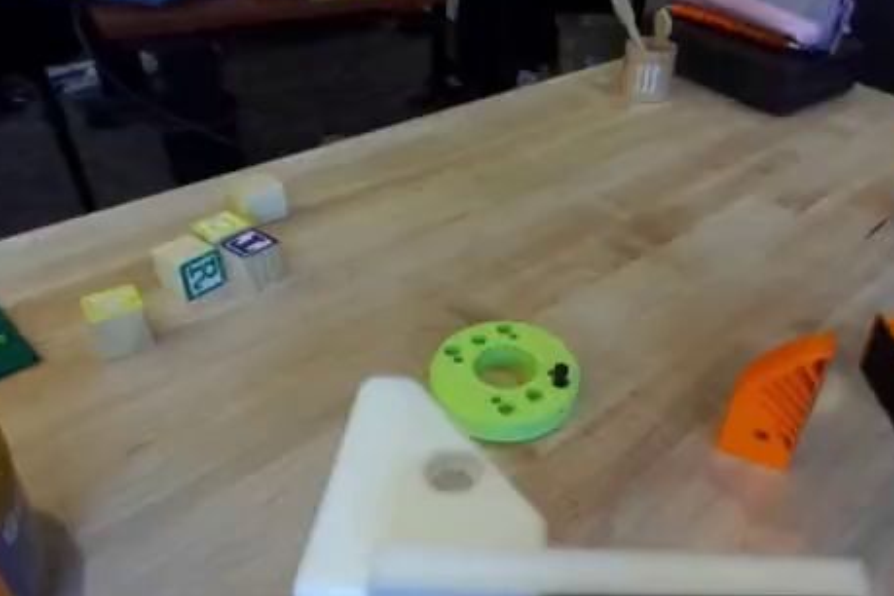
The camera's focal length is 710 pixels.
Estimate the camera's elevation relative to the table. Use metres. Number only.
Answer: 0.304
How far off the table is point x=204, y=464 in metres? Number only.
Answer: 0.000
